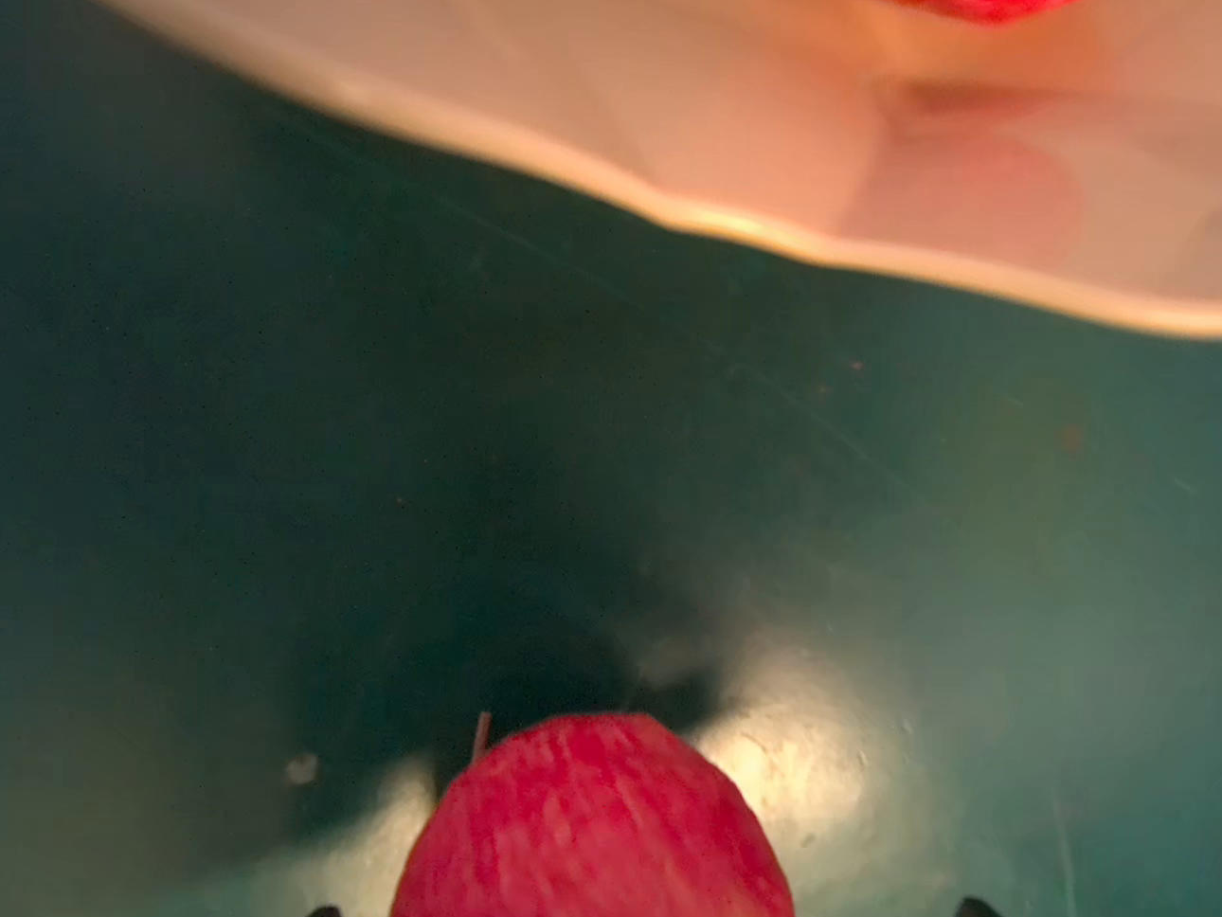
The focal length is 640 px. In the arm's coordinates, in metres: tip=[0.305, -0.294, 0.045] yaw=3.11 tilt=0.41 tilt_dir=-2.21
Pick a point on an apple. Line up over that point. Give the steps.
Apple: at (590, 896)
Where the gripper would land: (653, 885)
Gap right in the picture ≈ -0.010 m
Gap up in the picture ≈ 0.009 m
Picture right, in the arm's axes = (cos(yaw), sin(yaw)) = (cos(3.11), sin(3.11)) = (-1.000, 0.032)
Picture up, in the arm's axes = (-sin(yaw), cos(yaw)) = (-0.032, -1.000)
Move = gap right · picture right + gap up · picture up = -0.010 · (-1.000, 0.032) + 0.009 · (-0.032, -1.000) = (0.010, -0.009) m
Target = tip + move = (0.305, -0.294) + (0.010, -0.009) = (0.315, -0.303) m
Distance to move = √(0.010² + (-0.009)²) = 0.013 m
Lined up before moving (within 0.02 m)? 0.013 < 0.02, so yes
